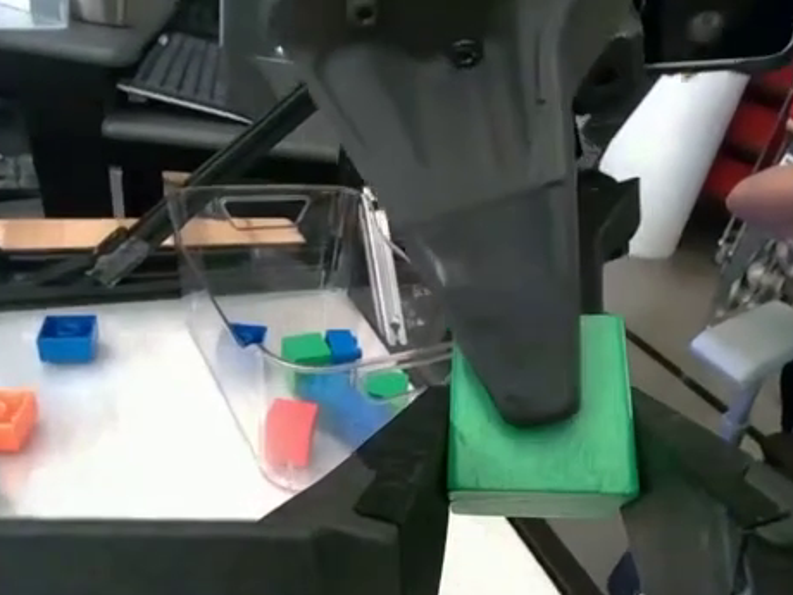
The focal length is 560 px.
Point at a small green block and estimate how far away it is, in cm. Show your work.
Location: (309, 344)
Endpoints: (281, 350), (328, 350)
Size in pixels = 328 - 281 = 47 px
Physical size ~ 3.4 cm
Depth = focal length * physical size / size in pixels = 560 * 3.4 / 47 = 40.5 cm
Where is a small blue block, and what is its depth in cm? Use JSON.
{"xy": [68, 333], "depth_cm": 40.2}
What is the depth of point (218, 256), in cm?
48.4
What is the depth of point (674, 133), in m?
2.371
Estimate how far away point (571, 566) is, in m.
0.342
